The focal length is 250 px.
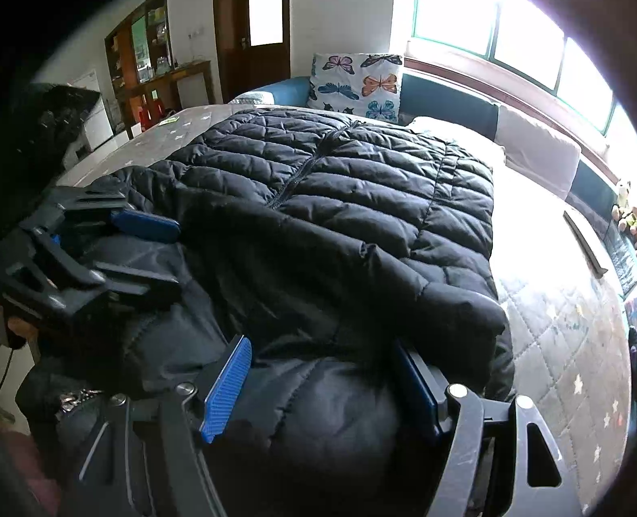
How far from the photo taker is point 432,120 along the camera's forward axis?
1139 mm

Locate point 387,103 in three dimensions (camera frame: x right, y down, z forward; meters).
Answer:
(0.423, -0.968, 1.287)

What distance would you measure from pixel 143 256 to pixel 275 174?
0.162m

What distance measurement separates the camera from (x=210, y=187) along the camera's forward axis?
236 millimetres

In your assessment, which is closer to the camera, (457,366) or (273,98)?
(457,366)

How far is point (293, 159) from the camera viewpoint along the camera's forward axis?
0.282m

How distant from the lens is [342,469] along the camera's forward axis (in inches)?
2.42

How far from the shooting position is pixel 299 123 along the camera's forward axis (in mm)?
337

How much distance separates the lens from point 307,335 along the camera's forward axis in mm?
113

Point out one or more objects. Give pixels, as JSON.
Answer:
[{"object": "door", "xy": [254, 43]}, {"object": "bed", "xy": [561, 338]}, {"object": "wooden shelf", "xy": [157, 67]}]

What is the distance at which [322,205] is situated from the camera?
218mm

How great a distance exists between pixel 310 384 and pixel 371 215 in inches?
5.81

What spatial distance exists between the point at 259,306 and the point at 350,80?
1.659m

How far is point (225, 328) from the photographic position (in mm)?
122

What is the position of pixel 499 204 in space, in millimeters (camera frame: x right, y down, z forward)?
(266, -84, 290)

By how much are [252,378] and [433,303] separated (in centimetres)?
8.4

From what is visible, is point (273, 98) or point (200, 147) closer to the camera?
point (200, 147)

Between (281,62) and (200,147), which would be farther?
(281,62)
